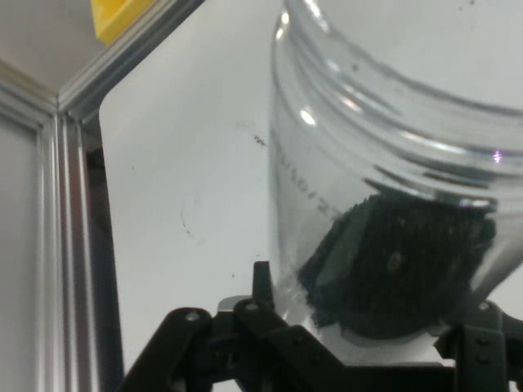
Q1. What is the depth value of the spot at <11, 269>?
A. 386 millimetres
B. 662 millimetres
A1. B. 662 millimetres

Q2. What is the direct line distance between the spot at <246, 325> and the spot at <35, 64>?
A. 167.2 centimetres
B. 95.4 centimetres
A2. B. 95.4 centimetres

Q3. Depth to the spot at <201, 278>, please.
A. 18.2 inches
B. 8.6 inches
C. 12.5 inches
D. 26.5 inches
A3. A. 18.2 inches

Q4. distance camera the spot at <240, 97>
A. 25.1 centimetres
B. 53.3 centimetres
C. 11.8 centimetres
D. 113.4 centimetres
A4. B. 53.3 centimetres

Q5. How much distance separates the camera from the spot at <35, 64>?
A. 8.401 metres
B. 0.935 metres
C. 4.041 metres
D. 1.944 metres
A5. B. 0.935 metres

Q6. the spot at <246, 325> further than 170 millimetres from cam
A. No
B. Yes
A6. A. No

